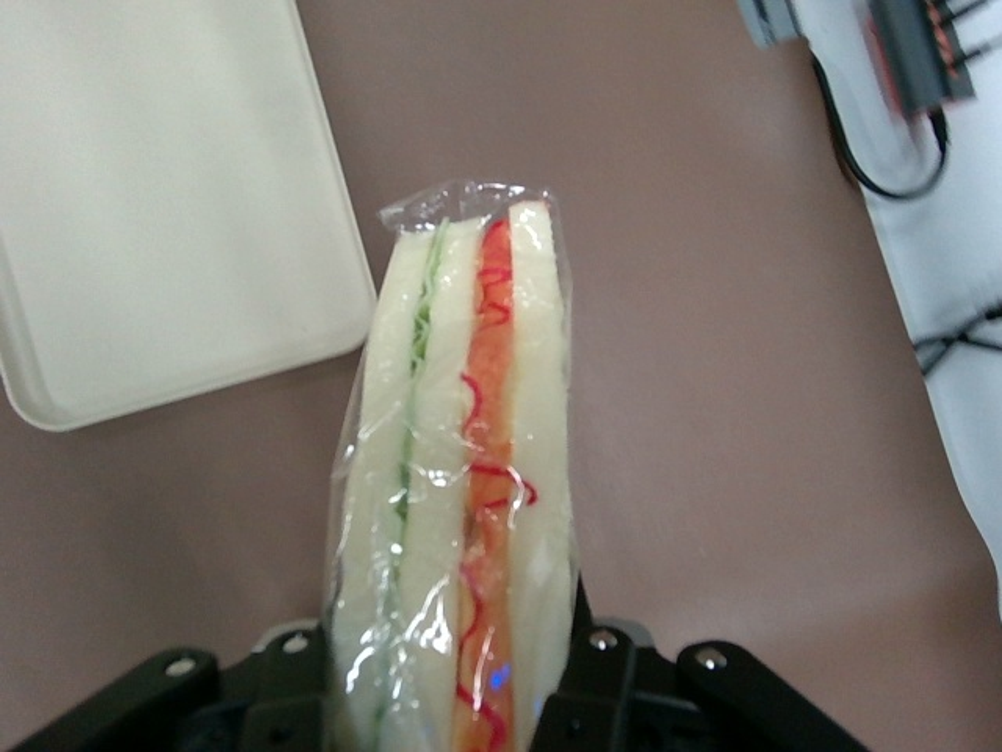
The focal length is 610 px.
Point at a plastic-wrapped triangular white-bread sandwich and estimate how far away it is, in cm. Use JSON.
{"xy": [457, 575], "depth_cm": 12.0}
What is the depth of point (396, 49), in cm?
44.2
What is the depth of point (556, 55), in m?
0.446
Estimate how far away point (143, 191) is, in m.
0.431
